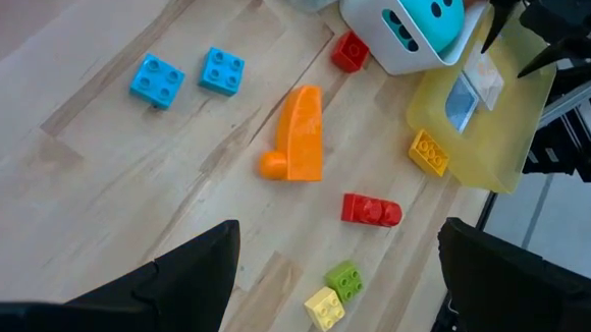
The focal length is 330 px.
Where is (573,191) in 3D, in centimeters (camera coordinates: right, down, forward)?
(222.9, 20.8, 253.0)

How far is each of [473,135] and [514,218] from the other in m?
2.227

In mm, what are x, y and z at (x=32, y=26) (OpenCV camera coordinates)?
(-192, -101, 249)

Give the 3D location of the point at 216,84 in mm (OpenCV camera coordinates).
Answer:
(-69, -72, 293)

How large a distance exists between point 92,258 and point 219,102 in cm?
16.7

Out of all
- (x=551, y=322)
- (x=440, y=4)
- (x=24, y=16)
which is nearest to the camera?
(x=551, y=322)

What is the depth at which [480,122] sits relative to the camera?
50.4 centimetres

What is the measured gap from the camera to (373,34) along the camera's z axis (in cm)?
37.2

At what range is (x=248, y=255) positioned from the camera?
1.055 ft

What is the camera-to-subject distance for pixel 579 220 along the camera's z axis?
2.554m

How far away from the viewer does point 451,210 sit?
1.560 feet

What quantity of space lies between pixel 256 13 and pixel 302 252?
0.250m

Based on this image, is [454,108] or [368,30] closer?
[368,30]

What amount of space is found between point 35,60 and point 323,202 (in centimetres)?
27.7

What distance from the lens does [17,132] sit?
242 mm

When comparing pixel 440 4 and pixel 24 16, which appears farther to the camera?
pixel 440 4

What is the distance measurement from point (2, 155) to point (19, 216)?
0.044 m

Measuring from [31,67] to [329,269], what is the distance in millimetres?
321

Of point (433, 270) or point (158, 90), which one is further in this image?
point (433, 270)

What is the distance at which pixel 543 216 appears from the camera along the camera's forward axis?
2.326 meters

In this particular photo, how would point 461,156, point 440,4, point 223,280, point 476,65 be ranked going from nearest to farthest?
point 223,280
point 440,4
point 461,156
point 476,65

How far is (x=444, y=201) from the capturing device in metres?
0.468

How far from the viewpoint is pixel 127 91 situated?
0.277 meters
